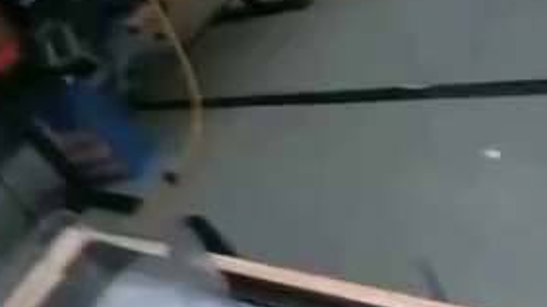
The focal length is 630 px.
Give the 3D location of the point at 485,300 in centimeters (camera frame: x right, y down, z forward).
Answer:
(48.8, 34.0, 146.6)

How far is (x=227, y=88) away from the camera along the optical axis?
306.0 cm

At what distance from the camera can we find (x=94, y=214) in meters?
2.784

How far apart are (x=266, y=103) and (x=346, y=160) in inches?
27.17

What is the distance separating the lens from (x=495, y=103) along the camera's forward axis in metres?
1.985

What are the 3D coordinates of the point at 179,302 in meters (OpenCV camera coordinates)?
(-0.097, 0.152, 0.629)

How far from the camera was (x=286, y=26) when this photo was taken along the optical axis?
10.565 ft

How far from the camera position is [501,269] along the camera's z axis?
4.965 feet

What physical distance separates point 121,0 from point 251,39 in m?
0.826

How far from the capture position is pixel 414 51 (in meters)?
2.446

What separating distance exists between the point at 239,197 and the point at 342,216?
493mm

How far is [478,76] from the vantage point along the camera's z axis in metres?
2.132

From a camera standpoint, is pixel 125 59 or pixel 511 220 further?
pixel 125 59

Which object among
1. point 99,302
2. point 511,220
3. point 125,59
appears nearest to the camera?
point 99,302

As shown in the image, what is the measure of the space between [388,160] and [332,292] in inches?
60.85

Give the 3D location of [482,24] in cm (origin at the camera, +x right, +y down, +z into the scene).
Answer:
(72.9, -44.7, 235.6)

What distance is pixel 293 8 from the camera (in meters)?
3.344

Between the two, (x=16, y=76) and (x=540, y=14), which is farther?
(x=16, y=76)

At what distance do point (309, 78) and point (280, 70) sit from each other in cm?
23.0

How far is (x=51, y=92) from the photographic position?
105.84 inches

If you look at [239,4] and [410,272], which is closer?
[410,272]

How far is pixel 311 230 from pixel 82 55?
126.9 centimetres

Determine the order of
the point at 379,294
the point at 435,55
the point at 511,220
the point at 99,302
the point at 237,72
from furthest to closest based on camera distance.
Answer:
the point at 237,72 → the point at 435,55 → the point at 511,220 → the point at 99,302 → the point at 379,294
